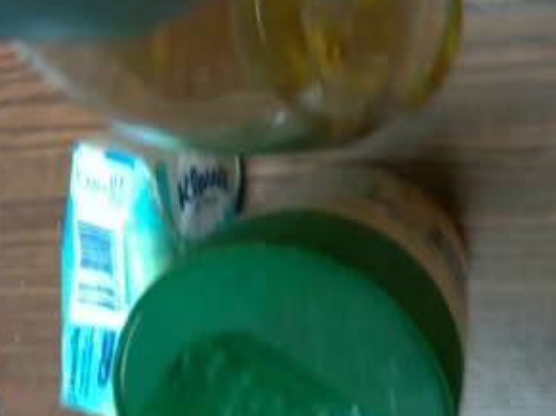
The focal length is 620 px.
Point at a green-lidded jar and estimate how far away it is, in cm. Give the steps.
Pixel: (291, 359)
Endpoints: (121, 353), (463, 353)
Apparent size = 463 - 121 = 342 px
Actual size ≈ 6.4 cm
Depth = focal length * actual size / apparent size = 620 * 6.4 / 342 = 11.6 cm
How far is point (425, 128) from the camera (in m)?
0.179
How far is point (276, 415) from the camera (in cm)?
11.4
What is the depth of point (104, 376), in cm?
16.1
